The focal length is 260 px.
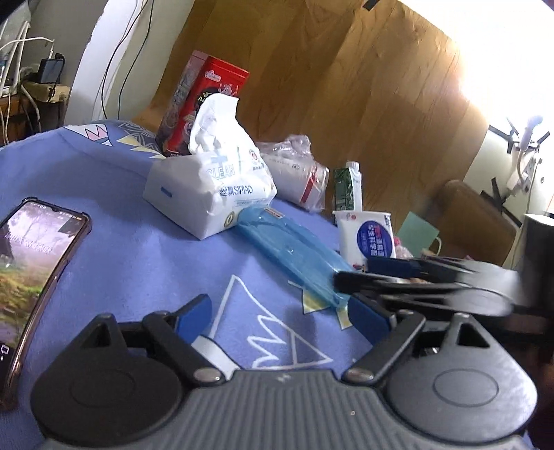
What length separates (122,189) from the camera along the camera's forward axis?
22.6 cm

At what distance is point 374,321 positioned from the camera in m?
0.112

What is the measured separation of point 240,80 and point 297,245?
30.2 cm

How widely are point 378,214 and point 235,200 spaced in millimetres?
179

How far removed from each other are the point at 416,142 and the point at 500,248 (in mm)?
400

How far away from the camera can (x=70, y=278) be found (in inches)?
4.66

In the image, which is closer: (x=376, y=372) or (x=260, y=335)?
(x=376, y=372)

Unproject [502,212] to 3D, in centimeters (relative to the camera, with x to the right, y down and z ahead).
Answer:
(60.9, -7.2, 51.9)

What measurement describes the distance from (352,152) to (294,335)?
1.452 feet

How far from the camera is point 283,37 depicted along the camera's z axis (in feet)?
1.349

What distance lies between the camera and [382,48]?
404 millimetres

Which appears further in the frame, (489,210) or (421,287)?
(489,210)

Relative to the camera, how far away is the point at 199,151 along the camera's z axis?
8.19 inches

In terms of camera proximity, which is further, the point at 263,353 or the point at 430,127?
the point at 430,127

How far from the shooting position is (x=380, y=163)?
515mm

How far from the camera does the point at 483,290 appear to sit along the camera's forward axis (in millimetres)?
152

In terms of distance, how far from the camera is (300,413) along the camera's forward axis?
4.6cm

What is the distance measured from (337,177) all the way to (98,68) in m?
0.601

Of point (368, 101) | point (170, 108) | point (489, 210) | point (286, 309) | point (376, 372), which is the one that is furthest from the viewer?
point (489, 210)

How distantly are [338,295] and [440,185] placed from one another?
0.469m

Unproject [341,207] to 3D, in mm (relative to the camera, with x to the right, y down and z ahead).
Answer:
(112, -59, 478)

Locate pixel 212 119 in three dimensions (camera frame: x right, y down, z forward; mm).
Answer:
(-66, -112, 219)

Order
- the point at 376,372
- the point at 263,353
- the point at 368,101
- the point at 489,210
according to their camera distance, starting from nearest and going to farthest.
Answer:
the point at 376,372 → the point at 263,353 → the point at 368,101 → the point at 489,210
